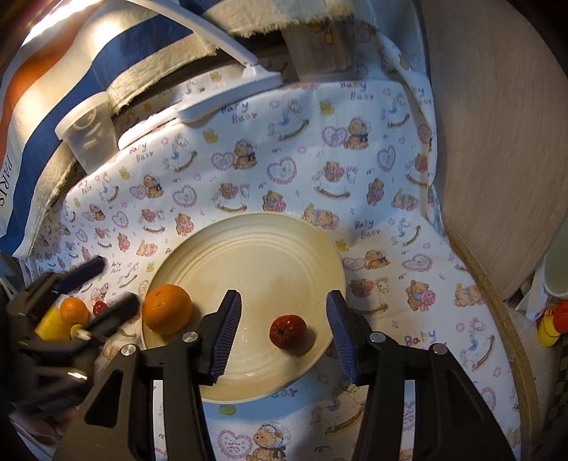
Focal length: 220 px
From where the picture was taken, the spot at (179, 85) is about 0.248 m away.
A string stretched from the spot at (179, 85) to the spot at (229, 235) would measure 0.258 m.
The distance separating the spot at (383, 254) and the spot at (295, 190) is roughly 0.130 m.
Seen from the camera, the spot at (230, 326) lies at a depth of 0.095 m.
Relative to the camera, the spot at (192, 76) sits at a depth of 0.245 m.
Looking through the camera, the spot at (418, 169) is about 0.237 m away.
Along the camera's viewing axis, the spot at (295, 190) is 0.261 m out.
